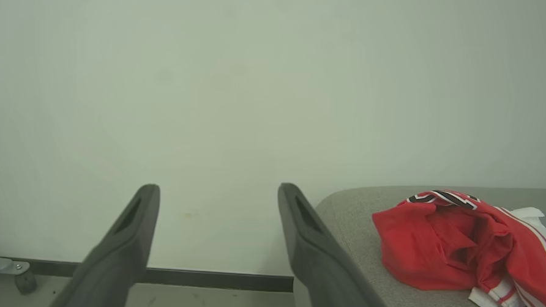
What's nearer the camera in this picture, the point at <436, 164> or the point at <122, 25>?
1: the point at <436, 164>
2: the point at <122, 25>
2
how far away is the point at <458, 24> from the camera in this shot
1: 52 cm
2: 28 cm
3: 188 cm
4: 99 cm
1
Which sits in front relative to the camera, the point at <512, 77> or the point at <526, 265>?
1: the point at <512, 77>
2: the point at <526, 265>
2
